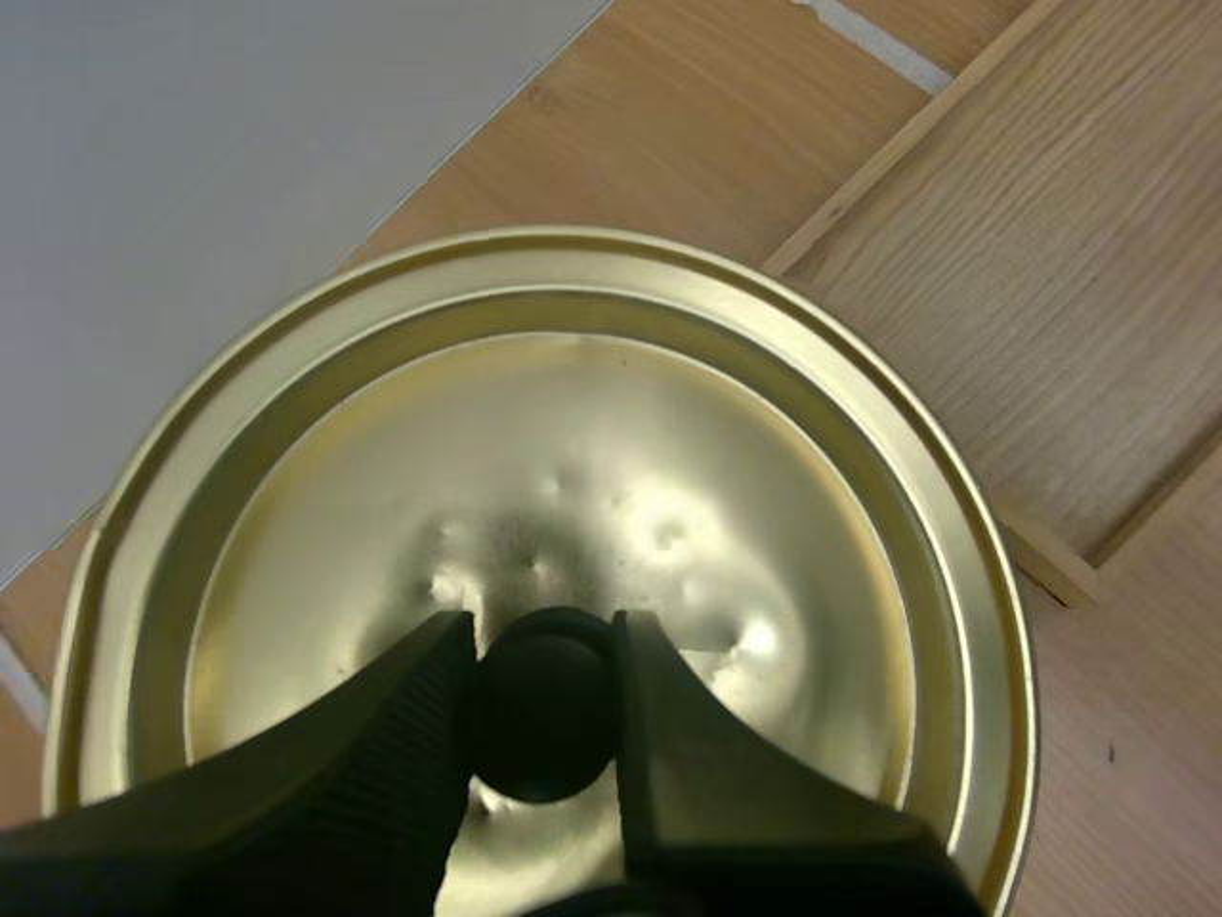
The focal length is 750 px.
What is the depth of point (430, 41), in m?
0.347
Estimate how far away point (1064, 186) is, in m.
0.279
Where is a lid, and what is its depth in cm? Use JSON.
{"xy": [493, 425], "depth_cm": 14.4}
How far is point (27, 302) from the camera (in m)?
0.352
